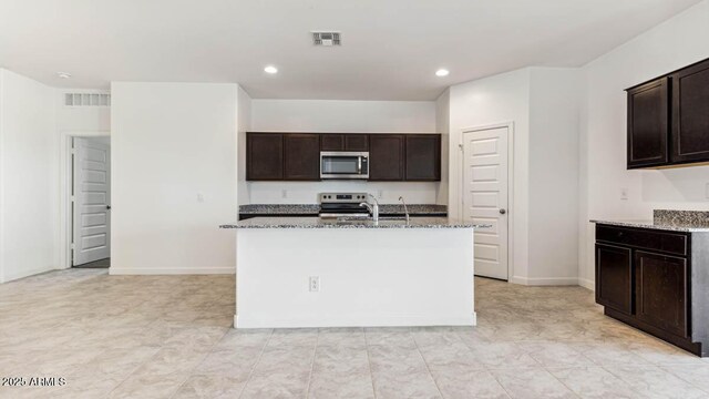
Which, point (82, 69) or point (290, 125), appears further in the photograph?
point (290, 125)

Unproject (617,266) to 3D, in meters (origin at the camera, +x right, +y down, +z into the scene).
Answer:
(2.22, 0.56, 3.15)

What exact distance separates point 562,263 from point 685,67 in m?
2.44

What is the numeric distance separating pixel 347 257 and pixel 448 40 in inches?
93.7

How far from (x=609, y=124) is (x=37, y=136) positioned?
7267 millimetres

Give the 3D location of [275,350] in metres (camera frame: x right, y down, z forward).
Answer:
(-0.56, 1.06, 2.63)

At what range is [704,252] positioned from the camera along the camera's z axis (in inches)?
99.9

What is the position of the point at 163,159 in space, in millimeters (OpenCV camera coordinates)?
(-2630, -557, 5152)

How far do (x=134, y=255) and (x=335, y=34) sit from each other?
158 inches

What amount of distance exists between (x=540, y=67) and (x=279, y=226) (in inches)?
146

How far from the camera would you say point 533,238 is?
4.54 metres

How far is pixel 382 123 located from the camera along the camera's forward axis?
19.8 ft

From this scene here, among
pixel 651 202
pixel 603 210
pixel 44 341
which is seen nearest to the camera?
pixel 44 341

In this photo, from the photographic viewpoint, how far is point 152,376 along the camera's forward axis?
2.26 meters

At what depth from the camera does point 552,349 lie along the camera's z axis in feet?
8.68

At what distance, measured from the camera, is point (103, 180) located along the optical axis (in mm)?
6262

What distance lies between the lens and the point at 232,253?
5.21 m

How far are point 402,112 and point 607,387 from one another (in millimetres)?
4685

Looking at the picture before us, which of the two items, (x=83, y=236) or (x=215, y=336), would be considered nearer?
(x=215, y=336)

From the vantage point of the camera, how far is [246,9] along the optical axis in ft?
10.2

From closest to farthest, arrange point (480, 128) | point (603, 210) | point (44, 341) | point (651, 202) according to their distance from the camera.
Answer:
point (44, 341) → point (651, 202) → point (603, 210) → point (480, 128)

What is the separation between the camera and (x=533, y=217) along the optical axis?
4523mm

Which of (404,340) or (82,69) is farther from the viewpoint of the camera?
(82,69)
